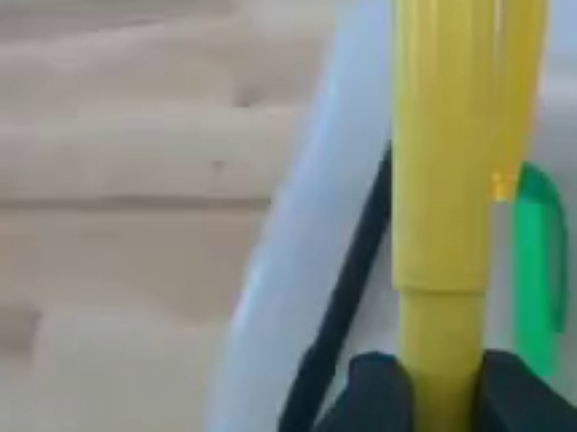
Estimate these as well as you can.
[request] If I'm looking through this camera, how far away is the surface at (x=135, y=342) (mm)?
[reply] 349 millimeters
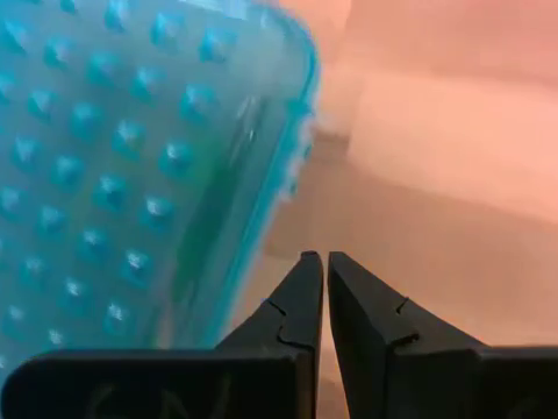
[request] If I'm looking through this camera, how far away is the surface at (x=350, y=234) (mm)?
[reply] 163 millimeters
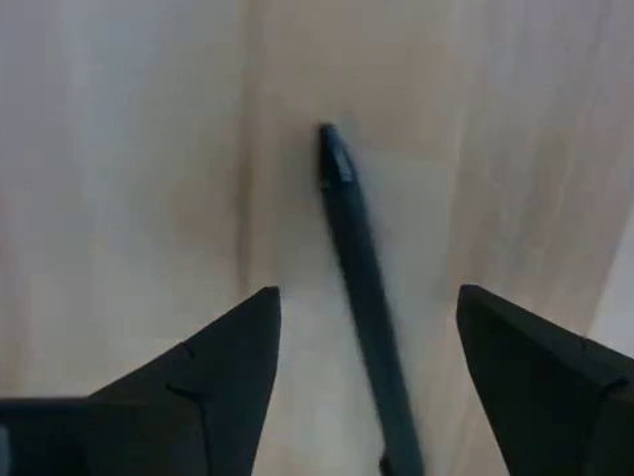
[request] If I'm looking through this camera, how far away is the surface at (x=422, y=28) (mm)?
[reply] 88 millimeters
